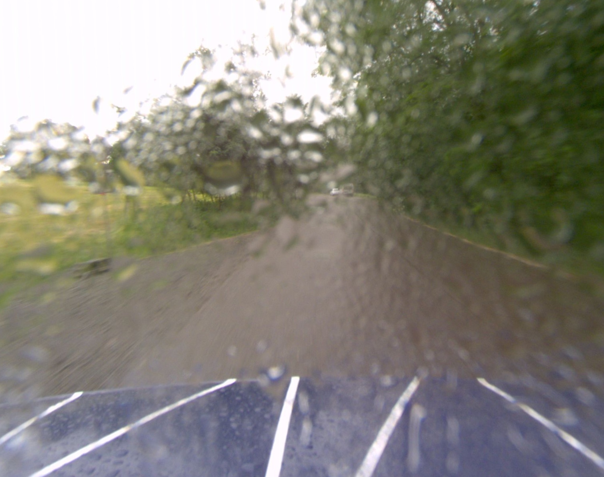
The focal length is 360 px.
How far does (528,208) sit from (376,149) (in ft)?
56.7

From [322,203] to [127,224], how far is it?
114 ft

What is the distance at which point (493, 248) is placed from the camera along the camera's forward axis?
30.2ft

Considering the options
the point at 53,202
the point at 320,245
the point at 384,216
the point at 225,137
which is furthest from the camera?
the point at 53,202

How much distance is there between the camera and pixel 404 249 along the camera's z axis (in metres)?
10.2

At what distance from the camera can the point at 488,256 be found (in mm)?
9166

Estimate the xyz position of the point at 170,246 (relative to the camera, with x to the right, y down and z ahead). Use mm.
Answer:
(-4174, 203, 11509)

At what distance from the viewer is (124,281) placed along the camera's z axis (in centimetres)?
745

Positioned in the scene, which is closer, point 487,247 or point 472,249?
point 487,247

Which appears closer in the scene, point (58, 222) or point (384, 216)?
point (58, 222)

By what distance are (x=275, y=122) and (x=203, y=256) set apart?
18522mm

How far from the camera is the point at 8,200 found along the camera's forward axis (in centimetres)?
2317

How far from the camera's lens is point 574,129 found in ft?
20.5

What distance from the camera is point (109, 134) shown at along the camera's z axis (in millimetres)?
15804

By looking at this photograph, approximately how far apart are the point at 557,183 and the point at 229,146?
17902mm

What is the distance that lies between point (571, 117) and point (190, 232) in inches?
444

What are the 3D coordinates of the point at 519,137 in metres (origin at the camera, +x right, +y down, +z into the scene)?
(4.53, -2.11, 7.44)

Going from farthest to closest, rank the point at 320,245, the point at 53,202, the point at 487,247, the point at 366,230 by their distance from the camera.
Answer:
1. the point at 53,202
2. the point at 366,230
3. the point at 320,245
4. the point at 487,247

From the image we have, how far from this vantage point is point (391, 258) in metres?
9.01

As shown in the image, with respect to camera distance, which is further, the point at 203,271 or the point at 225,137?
the point at 225,137

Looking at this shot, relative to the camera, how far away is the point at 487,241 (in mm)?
9644

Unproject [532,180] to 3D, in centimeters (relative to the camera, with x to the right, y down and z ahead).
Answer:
(451, -116, 709)

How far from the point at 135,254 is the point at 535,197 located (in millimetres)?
10314
